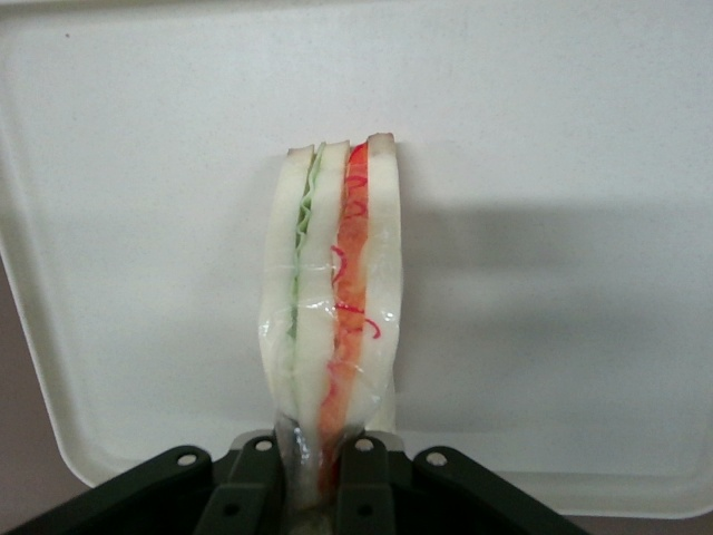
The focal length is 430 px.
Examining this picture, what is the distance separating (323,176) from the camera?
0.582 feet

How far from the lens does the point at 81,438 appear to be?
0.864 feet

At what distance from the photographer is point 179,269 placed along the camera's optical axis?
0.227 meters

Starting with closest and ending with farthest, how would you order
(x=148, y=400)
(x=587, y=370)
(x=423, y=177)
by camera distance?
(x=423, y=177) < (x=587, y=370) < (x=148, y=400)

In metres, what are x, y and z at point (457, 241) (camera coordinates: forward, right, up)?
(0.209, 0.047, 0.016)

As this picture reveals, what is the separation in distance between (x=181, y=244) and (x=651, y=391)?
0.256 metres

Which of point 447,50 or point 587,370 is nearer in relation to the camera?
point 447,50

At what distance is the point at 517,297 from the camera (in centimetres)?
21.5

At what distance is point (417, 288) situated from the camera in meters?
0.218

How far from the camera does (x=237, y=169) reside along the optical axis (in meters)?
0.209

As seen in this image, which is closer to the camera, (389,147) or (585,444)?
(389,147)

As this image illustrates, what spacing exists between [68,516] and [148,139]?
0.558ft

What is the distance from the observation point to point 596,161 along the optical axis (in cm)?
19.3

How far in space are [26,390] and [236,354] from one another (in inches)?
5.41

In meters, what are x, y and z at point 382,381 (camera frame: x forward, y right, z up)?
(0.136, 0.007, -0.034)

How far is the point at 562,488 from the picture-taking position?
243 mm

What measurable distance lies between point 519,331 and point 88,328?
23.6 centimetres

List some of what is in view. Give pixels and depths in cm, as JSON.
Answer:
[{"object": "tray", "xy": [557, 167], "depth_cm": 19.5}]
